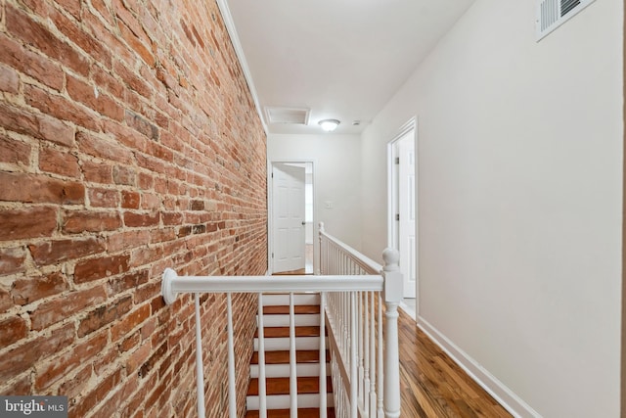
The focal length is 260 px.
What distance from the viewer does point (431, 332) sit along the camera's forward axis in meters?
2.39

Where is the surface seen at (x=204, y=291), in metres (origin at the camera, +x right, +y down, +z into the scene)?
(-0.43, 0.32, 1.03)

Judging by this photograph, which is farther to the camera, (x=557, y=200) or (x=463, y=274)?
(x=463, y=274)

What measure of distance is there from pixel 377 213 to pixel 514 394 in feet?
9.09

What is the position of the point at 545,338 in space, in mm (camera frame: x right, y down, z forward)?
(1200, 667, 1351)

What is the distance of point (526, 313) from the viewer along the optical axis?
4.79 ft

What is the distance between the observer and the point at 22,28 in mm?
485

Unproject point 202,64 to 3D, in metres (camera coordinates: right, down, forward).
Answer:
(-0.59, -0.78, 1.41)

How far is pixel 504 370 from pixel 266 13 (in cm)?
288

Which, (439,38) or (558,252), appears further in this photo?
(439,38)

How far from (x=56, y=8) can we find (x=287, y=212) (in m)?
4.40

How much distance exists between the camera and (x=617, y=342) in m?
1.04

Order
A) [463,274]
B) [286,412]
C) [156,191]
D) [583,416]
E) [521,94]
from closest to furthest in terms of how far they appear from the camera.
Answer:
[156,191]
[583,416]
[521,94]
[463,274]
[286,412]

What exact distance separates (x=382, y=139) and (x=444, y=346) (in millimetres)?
2675

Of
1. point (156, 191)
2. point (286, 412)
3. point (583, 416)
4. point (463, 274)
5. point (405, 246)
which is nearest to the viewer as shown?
point (156, 191)

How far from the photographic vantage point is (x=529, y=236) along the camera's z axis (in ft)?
4.80

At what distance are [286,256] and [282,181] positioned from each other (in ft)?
4.61

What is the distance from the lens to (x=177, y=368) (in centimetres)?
107

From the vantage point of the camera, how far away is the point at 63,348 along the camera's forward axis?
565mm

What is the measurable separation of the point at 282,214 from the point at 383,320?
2.68 metres

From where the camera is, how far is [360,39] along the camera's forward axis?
223 centimetres

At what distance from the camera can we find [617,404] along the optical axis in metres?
1.07

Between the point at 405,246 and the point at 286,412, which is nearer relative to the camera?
the point at 286,412
